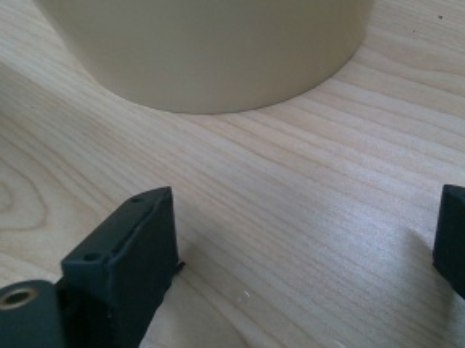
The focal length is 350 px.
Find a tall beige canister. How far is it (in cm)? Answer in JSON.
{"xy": [195, 49], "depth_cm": 10.2}
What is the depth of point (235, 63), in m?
0.109
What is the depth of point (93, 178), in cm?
11.6
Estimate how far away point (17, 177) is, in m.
0.117
